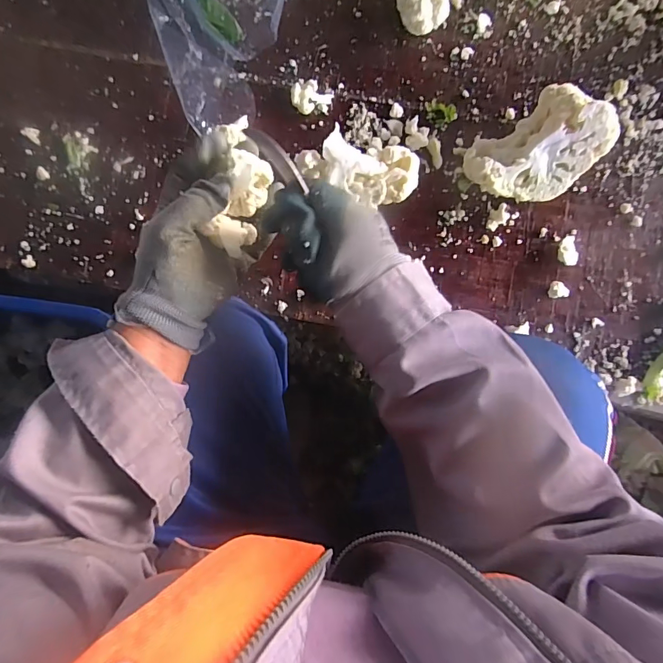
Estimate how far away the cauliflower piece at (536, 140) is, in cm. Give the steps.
Endpoints: (485, 191), (607, 101)
Physical span ≈ 15.5 cm
Apparent span = √((607 - 485)² + (191 - 101)²) = 152 px
Focal length ≈ 420 px
Distance from the camera = focal length · physical span / apparent span = 420 · 15.5 / 152 = 42.8 cm
